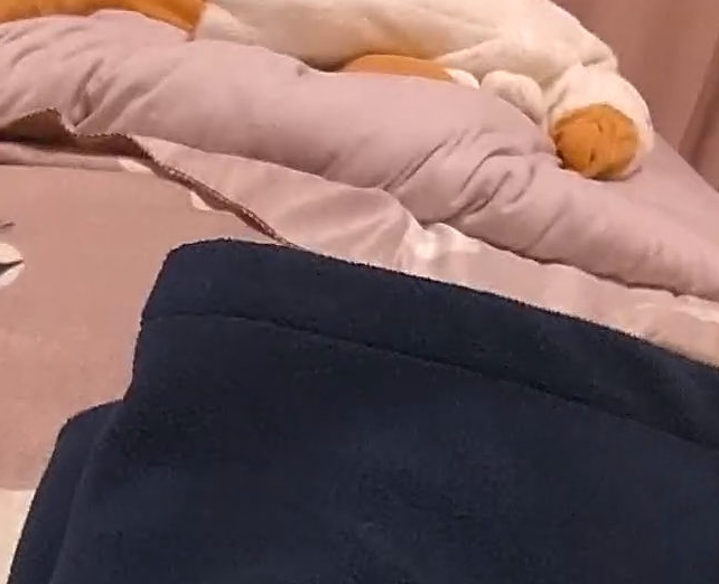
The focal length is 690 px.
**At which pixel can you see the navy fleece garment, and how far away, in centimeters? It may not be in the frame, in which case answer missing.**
<473, 531>, 12.5 centimeters

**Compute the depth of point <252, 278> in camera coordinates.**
15.0 centimeters

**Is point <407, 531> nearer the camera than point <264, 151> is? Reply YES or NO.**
YES

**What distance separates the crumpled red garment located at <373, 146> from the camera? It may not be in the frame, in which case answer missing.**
missing

